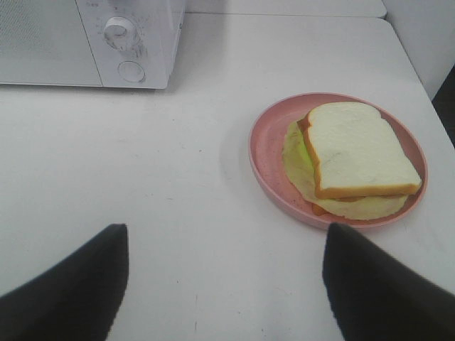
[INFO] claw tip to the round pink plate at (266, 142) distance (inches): 13.6
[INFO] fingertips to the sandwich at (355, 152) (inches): 12.3
